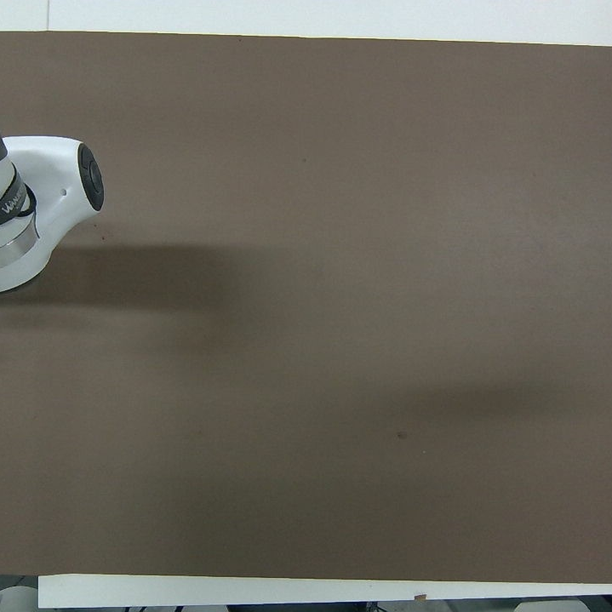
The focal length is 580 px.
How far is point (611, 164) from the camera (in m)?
0.877
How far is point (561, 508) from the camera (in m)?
0.825
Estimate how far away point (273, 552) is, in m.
0.818
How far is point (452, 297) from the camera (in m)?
0.850
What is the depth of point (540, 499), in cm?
82.9
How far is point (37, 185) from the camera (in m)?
0.557
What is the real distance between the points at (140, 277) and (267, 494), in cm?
36.5
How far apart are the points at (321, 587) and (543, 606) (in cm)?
35.4
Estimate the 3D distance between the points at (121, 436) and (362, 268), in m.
0.427
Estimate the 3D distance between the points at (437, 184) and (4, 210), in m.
0.605
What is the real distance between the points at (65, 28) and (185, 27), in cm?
18.3
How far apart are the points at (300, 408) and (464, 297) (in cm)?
29.0
